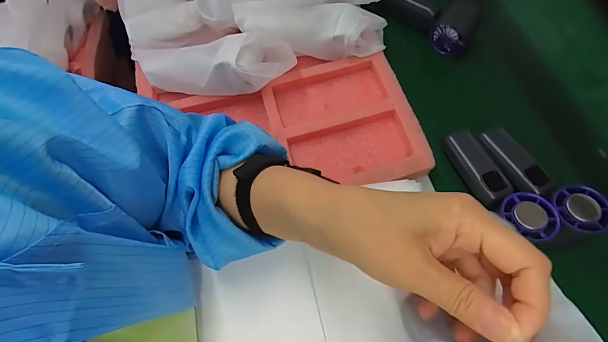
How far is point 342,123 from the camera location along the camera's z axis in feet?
1.334

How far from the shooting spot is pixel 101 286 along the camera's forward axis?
0.200m

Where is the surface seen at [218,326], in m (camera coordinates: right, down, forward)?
(-0.084, 0.154, 0.334)

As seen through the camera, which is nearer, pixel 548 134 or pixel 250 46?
pixel 250 46

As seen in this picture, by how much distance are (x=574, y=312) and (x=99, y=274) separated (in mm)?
268

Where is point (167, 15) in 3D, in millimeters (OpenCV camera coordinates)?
(-191, -220, 459)

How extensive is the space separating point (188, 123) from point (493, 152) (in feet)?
1.121

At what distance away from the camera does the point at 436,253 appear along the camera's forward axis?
0.589ft

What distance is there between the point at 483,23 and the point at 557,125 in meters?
0.248

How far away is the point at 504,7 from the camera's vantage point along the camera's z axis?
47.5 cm

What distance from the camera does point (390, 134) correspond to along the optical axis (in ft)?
1.333

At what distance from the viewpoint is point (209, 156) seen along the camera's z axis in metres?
0.271

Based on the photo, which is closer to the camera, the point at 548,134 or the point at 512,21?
the point at 512,21

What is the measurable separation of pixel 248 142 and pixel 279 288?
6.23 inches

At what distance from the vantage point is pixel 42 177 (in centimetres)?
18.0

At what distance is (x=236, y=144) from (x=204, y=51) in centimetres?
19.6

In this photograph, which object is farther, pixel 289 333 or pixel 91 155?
pixel 289 333

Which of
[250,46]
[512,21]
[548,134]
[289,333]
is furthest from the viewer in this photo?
[548,134]

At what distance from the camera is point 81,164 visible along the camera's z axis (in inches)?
7.80

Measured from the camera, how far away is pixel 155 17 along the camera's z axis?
45.6 cm

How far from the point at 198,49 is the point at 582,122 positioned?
640 millimetres

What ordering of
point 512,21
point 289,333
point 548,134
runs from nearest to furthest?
point 289,333
point 512,21
point 548,134

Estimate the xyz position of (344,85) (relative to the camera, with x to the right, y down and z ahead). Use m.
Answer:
(0.057, -0.119, 0.448)
